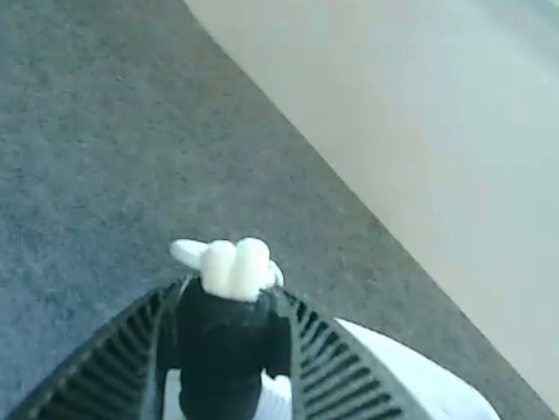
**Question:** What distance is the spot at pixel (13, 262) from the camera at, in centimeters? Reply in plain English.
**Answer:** The spot at pixel (13, 262) is at a depth of 36.9 cm.

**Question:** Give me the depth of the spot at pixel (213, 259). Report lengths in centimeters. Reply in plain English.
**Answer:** From the viewpoint of this photo, the spot at pixel (213, 259) is 11.1 cm away.

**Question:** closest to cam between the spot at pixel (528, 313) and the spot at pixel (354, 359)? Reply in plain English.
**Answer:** Of the spot at pixel (528, 313) and the spot at pixel (354, 359), the camera is closer to the spot at pixel (354, 359).

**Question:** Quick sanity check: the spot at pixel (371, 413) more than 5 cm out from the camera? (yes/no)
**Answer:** yes

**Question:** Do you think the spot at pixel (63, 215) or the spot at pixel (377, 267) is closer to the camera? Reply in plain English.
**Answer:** Checking the spot at pixel (63, 215) against the spot at pixel (377, 267), the one with less depth is the spot at pixel (63, 215).

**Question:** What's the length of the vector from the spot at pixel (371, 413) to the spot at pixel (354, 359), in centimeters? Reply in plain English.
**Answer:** The direct distance between the spot at pixel (371, 413) and the spot at pixel (354, 359) works out to 1.3 cm.

